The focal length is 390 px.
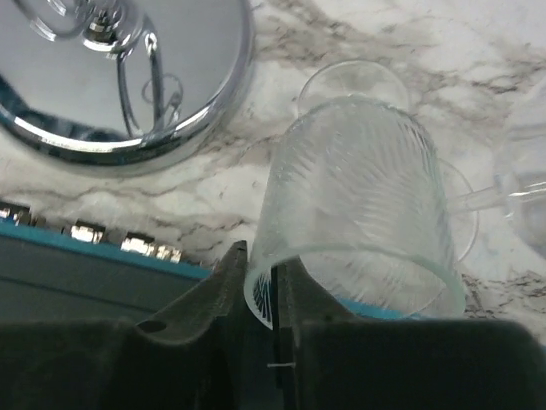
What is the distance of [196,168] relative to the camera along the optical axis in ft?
0.684

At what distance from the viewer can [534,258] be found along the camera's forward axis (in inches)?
8.85

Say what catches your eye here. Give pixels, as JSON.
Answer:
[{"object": "wine glass", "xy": [358, 187]}]

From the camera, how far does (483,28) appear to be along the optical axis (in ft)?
0.797

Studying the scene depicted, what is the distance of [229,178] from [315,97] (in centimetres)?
6.8

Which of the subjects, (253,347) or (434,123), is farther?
(434,123)

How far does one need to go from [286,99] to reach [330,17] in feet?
0.196

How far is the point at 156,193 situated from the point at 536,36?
25.7 centimetres

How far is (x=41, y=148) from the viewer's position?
18.7 cm

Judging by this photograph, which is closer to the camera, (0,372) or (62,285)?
(0,372)

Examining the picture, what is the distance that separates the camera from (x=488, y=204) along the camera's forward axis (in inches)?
8.89

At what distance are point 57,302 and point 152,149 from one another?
0.079 meters

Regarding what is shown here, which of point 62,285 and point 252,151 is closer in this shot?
point 62,285

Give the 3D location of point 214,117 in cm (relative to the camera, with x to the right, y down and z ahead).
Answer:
(-2.9, -4.4, 19.8)

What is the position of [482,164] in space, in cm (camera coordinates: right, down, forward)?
(12.5, -2.4, 22.9)

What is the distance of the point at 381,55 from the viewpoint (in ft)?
0.759

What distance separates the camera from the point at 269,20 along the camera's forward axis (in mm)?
226

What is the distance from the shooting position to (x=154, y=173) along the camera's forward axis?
0.206 metres
